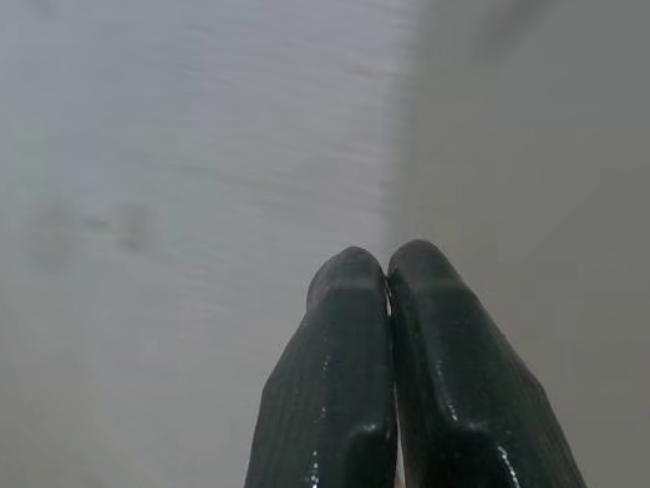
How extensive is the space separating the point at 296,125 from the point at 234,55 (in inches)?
1.32

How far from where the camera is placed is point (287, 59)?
0.15 metres

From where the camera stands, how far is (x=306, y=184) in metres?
0.16

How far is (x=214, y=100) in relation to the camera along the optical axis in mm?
176

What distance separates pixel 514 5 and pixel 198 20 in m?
0.11

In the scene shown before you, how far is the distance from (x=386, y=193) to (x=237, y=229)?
6.7cm

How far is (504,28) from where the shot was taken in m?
0.11

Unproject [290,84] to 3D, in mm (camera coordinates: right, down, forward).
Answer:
(-10, -49, 154)

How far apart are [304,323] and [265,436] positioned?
19 mm

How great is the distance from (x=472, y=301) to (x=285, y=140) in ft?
0.34

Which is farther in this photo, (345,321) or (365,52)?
(365,52)

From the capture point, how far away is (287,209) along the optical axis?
0.550ft

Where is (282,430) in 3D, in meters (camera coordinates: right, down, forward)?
(-0.005, 0.022, 0.059)

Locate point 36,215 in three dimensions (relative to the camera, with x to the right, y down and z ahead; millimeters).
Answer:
(-165, -16, 293)

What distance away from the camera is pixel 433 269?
80 millimetres

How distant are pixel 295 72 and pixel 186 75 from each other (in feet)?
0.17

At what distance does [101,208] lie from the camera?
24.3 centimetres

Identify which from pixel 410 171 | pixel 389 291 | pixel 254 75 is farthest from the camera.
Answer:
pixel 254 75

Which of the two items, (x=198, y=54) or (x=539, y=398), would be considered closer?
(x=539, y=398)

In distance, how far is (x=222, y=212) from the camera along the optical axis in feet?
0.62

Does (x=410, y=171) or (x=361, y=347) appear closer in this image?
(x=361, y=347)

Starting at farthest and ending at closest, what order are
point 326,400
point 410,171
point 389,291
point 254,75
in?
1. point 254,75
2. point 410,171
3. point 389,291
4. point 326,400

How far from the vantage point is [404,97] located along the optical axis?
0.13 metres
